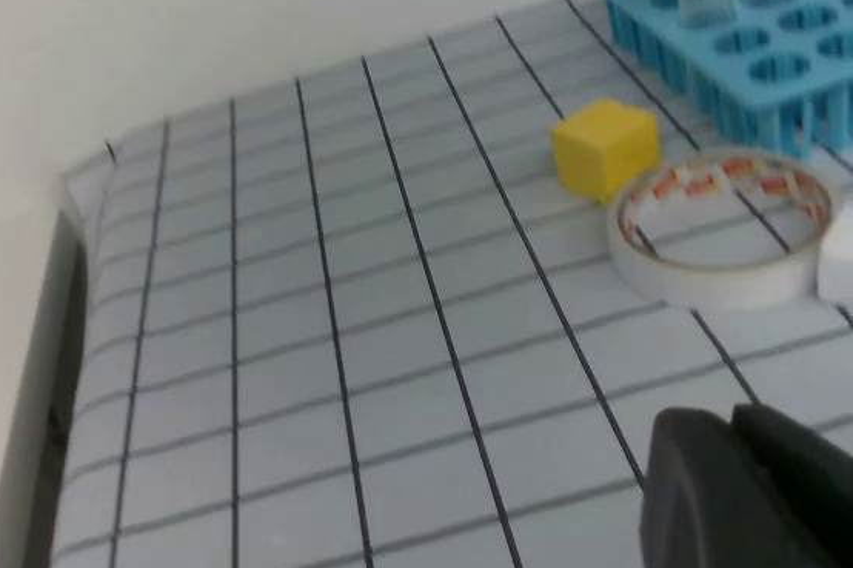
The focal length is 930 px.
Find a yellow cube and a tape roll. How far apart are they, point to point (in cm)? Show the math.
Yellow cube: at (604, 143), depth ≈ 44.3 cm
Tape roll: at (676, 185), depth ≈ 45.0 cm
Offset across the image ≈ 4.1 cm
Depth offset = 45.0 - 44.3 = 0.7 cm
Distance = sqrt(offset across the image^2 + depth offset^2) = sqrt(4.1^2 + 0.7^2) = 4.2 cm
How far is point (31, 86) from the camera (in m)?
0.68
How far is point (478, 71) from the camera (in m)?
0.63
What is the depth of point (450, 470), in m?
0.35
